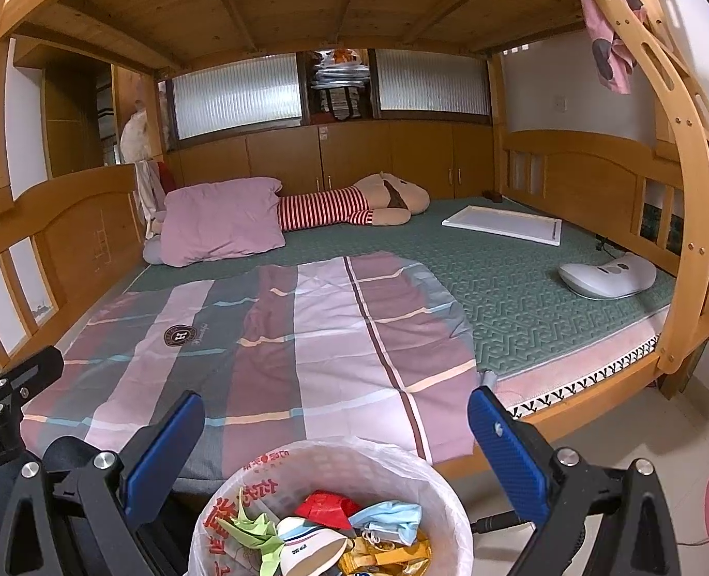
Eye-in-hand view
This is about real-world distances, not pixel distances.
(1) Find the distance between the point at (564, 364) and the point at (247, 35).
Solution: Roughly 1566 millimeters
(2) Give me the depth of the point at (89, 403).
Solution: Roughly 427 millimeters
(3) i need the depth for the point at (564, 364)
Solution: Roughly 478 millimeters
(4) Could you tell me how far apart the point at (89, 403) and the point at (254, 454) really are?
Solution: Roughly 381 millimeters
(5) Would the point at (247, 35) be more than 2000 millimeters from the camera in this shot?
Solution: Nope
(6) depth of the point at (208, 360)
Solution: Roughly 557 millimeters
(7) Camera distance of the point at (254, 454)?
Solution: Roughly 373 millimeters
